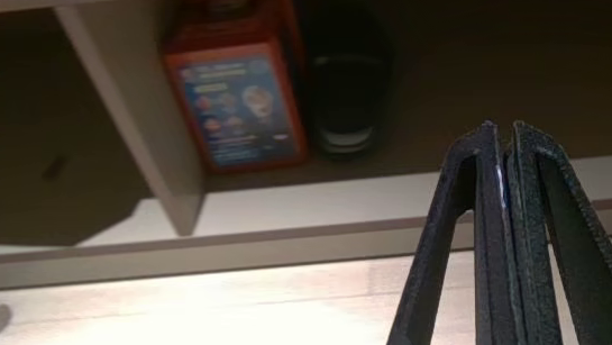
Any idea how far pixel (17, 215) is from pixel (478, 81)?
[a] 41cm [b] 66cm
b
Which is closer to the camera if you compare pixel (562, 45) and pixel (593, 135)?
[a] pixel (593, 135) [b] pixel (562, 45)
a
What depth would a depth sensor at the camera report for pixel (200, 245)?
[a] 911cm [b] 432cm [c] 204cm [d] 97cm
d
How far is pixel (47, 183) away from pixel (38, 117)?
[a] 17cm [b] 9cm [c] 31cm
a
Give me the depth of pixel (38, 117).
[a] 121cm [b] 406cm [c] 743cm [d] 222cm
a
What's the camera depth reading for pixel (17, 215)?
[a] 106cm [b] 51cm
a
